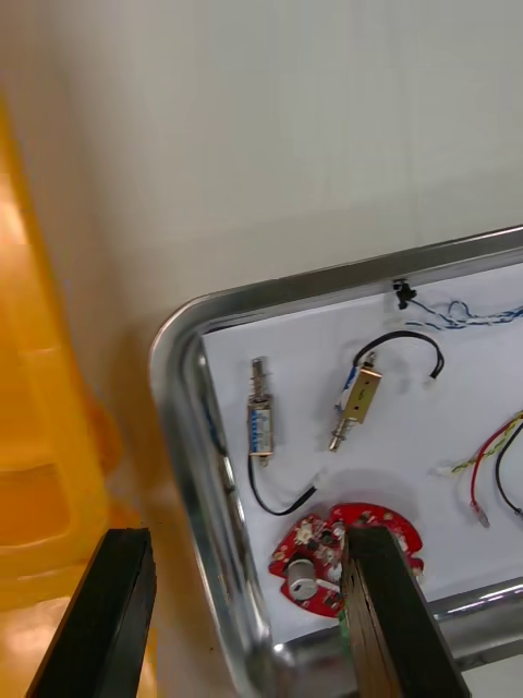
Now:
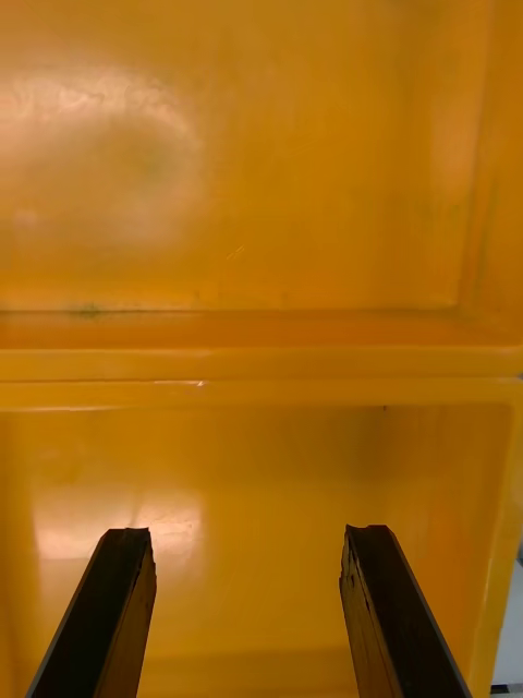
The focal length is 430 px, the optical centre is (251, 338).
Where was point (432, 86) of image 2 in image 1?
out of view
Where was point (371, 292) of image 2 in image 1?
out of view
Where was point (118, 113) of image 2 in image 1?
out of view
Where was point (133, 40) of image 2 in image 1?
out of view
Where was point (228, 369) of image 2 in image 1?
out of view
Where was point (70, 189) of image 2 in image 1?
out of view
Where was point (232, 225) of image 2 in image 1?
out of view
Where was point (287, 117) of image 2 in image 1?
out of view
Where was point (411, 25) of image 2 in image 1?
out of view
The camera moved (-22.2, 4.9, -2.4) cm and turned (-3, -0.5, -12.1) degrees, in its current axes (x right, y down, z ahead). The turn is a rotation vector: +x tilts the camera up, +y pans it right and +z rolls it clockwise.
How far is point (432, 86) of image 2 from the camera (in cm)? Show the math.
In image 1: out of view, so can't triangulate
Depth ≈ 23.5 cm
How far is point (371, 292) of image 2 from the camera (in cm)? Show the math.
In image 1: out of view, so can't triangulate
Depth ≈ 26.1 cm
